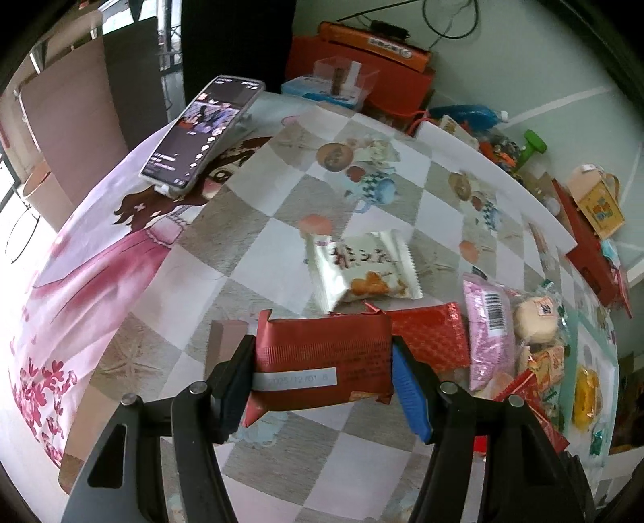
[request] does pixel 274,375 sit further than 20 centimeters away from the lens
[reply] No.
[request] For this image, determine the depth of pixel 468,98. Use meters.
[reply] About 0.434 meters.
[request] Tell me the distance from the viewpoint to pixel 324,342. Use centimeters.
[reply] About 10.6 centimeters.
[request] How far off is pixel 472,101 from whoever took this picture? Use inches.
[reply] About 17.2 inches.
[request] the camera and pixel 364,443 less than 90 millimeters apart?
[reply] No.
